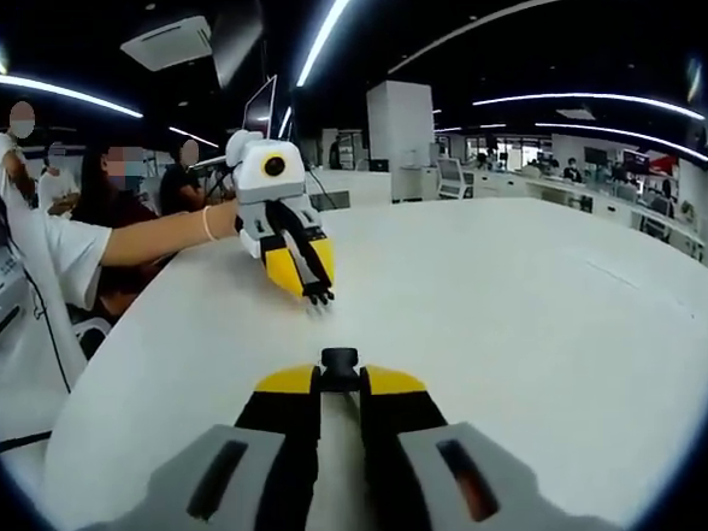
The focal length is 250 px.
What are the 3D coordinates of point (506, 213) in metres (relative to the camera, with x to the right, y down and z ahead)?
(0.389, -0.128, 0.553)

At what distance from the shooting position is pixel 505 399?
11.0 centimetres

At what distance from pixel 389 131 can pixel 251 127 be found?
4.122 metres

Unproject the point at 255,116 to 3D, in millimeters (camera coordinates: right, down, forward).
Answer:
(-338, -522, 726)

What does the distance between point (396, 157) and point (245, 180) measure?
4.636 metres

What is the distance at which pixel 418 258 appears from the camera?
1.020 feet

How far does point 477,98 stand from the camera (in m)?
4.131

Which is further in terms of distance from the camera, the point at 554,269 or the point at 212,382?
the point at 554,269

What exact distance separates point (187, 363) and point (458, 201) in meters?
0.744

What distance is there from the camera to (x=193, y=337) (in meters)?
0.175

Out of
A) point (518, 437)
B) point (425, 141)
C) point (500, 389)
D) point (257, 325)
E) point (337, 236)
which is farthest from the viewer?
point (425, 141)

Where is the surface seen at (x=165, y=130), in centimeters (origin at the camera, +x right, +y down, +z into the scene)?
(-394.9, -284.5, 367.9)

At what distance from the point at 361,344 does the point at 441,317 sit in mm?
70

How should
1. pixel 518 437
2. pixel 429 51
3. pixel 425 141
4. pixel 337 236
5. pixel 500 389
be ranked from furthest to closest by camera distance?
1. pixel 425 141
2. pixel 429 51
3. pixel 337 236
4. pixel 500 389
5. pixel 518 437

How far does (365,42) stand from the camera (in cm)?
266.1

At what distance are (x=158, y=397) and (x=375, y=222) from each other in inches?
17.54

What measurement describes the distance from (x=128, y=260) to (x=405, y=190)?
15.170 feet

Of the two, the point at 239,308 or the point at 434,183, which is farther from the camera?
the point at 434,183

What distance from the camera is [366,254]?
0.330 m

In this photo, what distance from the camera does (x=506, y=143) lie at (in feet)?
15.053

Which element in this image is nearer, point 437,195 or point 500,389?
point 500,389

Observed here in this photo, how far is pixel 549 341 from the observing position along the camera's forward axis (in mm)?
143

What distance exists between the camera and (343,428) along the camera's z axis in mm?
108
